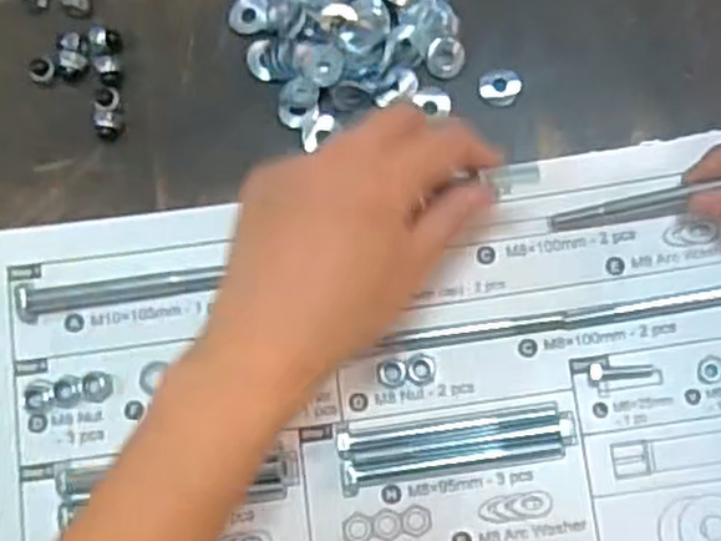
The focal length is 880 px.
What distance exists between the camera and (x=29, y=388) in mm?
431

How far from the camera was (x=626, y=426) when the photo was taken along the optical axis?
0.396 meters

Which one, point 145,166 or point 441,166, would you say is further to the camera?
point 145,166

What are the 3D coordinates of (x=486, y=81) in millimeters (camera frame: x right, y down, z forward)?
(64, -94, 440)

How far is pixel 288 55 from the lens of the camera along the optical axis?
0.448 meters

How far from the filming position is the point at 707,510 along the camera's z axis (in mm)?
384

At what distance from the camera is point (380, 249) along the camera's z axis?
33.1cm

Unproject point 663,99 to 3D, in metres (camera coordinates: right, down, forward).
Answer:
(0.152, -0.086, 0.432)

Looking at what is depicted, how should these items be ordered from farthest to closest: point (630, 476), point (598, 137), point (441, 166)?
point (598, 137)
point (630, 476)
point (441, 166)

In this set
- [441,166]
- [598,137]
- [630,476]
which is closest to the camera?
[441,166]

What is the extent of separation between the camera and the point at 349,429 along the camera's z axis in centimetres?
41.5

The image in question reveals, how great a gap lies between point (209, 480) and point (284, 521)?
0.337ft

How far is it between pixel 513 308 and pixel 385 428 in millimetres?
83

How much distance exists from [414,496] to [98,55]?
10.57 inches

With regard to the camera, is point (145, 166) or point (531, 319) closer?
point (531, 319)

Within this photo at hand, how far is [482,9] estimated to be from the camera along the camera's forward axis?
44.6 centimetres

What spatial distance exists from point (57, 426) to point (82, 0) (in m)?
0.216

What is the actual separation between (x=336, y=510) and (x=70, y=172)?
21.6cm

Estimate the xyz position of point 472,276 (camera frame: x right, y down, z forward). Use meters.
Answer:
(0.055, 0.003, 0.421)

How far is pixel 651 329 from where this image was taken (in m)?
0.404

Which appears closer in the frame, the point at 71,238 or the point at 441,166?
the point at 441,166

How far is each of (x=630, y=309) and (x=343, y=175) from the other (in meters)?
0.165

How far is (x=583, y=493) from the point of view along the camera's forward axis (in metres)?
0.394
